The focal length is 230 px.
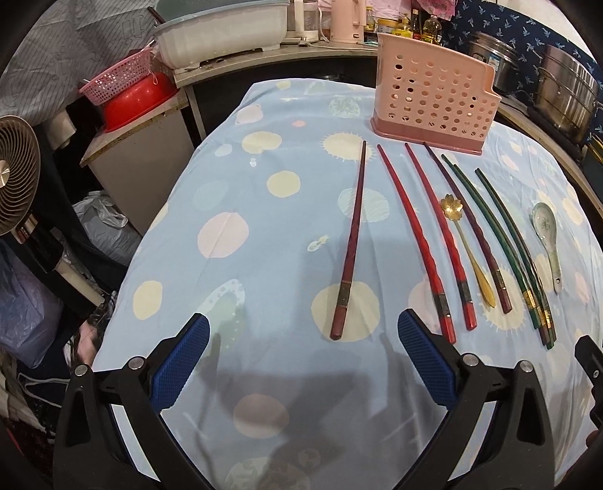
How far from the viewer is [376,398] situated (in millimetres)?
113

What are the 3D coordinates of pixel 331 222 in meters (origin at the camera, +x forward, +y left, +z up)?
(0.194, -0.025, 0.019)

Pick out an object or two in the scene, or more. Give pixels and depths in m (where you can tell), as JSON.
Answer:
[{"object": "pink perforated utensil holder", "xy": [433, 90], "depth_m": 0.207}, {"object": "gold flower spoon", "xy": [465, 245], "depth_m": 0.176}, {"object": "white tub", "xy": [222, 34]}, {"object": "red bowl", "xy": [139, 102], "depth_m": 0.464}, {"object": "white ceramic spoon", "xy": [546, 241]}, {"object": "fan", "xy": [14, 173]}]

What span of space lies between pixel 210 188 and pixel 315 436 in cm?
23.5

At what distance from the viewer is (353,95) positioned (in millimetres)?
343

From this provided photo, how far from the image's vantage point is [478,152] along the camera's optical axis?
0.262 metres

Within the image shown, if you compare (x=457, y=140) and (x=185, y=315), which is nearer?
(x=185, y=315)

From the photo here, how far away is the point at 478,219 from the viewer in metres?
0.192

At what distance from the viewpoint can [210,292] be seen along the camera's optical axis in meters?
0.157

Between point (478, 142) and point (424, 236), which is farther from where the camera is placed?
point (478, 142)

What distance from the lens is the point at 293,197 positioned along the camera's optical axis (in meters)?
0.212

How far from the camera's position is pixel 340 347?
135 mm

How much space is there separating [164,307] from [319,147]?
9.21 inches

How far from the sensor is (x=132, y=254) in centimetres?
67.6

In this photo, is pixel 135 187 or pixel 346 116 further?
pixel 135 187

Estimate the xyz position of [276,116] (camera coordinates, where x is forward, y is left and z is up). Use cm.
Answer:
(31.6, 3.9, 19.7)

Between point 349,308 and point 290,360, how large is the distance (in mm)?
52

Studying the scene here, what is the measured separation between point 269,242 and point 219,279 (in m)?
0.049
